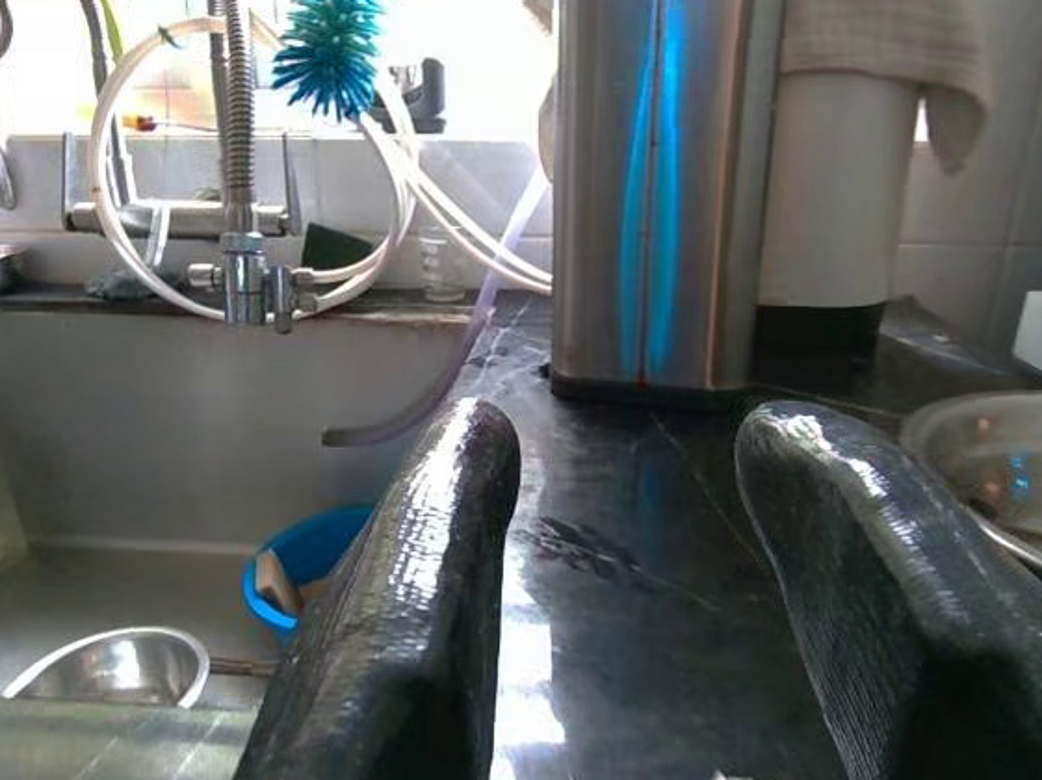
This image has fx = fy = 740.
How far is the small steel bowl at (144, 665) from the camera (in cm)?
53.2
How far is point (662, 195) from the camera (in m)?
0.353
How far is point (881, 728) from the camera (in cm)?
6.5
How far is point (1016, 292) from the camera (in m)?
0.610
